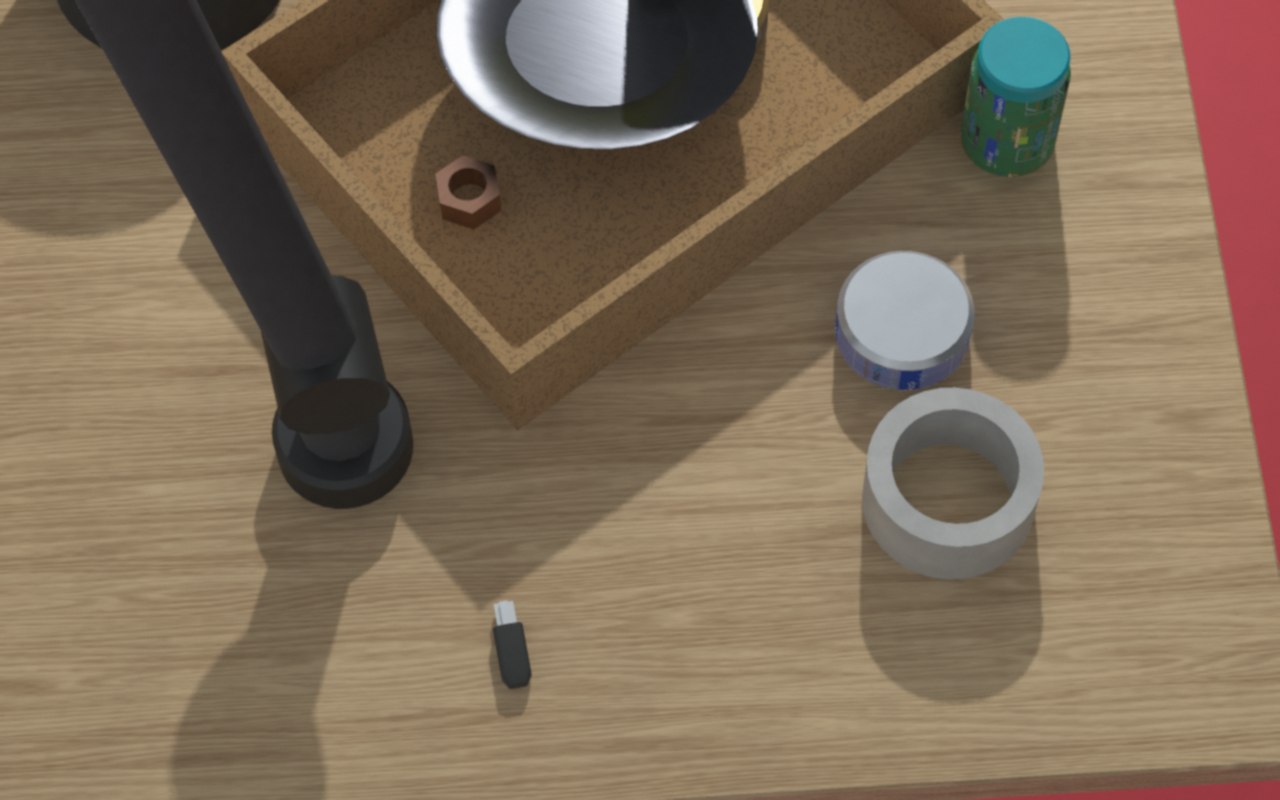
- How far apart are the jar at column 1016, row 96 and the plug at column 511, row 647 in real space, point to point?
- 0.46 metres
- Estimate how far the spot at column 547, row 43 lies from the can at column 904, row 320 in the physical scene.
- 0.30 metres
- Depth estimate for the jar at column 1016, row 96, please.
- 1.68 metres
- Estimate how far from the lens the spot at column 547, row 43 is.
- 1.75 metres
- depth of the can at column 904, row 320
- 1.68 metres
